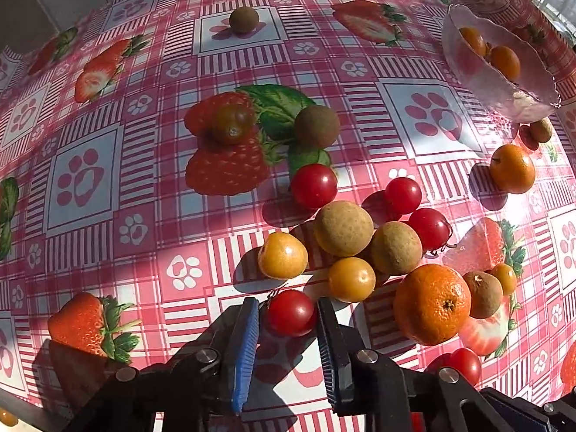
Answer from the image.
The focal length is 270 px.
If a waterline drawn on the image rose steadily from its bottom edge, which of the red cherry tomato located at 315,184 or the orange fruit located at 434,299 would it reach last?
the red cherry tomato
In the picture, is moving to the orange fruit located at 434,299 from the centre a move away from or towards the left edge?
away from
If a tape measure were stretched from the orange fruit located at 434,299 to the red cherry tomato located at 315,184, which way would it unroll in the image, right or left?
left
In a top-bottom mirrored copy of this photo, which side shows the strawberry-print cloth located at 107,218, left or right?
left
